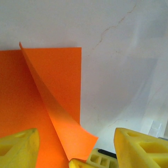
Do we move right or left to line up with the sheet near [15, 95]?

Left.

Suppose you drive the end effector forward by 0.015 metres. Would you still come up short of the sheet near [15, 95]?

Yes.

